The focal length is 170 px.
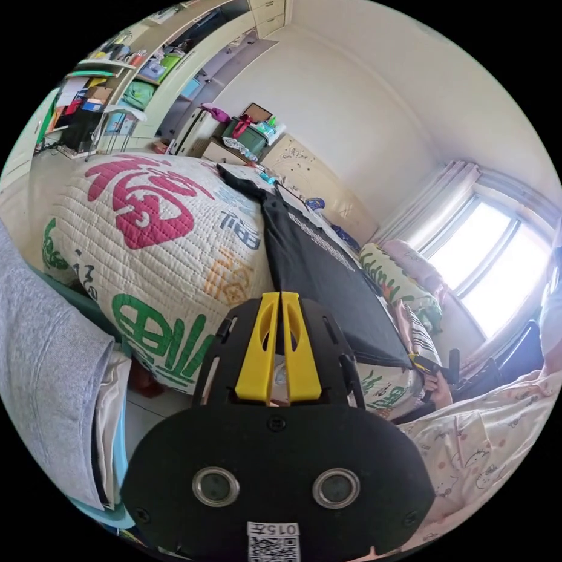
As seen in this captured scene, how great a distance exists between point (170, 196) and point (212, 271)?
0.171 metres

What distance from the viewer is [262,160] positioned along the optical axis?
8.876 ft

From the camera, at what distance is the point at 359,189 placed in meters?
3.095

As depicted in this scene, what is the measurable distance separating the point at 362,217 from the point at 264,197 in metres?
3.472

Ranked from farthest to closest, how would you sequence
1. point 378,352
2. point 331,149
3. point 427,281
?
1. point 331,149
2. point 427,281
3. point 378,352

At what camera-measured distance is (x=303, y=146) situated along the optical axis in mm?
2628

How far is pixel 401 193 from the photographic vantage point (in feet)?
9.992

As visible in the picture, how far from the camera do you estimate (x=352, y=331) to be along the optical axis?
1.228ft

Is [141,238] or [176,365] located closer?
[141,238]

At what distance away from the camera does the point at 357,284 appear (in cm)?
78.1

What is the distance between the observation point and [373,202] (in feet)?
10.620

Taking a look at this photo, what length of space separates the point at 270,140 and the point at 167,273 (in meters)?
3.323

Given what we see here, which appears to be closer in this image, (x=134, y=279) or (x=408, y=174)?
(x=134, y=279)

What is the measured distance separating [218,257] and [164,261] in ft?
0.315

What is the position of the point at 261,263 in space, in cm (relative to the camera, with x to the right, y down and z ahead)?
(-4.2, -3.7, 35.7)

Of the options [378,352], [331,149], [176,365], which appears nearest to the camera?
[176,365]

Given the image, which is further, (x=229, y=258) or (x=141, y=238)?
(x=229, y=258)

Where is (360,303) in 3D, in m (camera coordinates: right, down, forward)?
(0.293, 0.082, 0.585)

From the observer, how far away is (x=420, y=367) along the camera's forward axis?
71.1cm

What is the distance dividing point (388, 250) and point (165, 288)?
268.5 centimetres

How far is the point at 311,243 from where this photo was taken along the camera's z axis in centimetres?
71.2

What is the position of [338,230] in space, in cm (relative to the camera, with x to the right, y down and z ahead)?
(107.9, -95.1, 303.5)

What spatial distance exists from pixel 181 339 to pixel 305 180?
342.2 cm
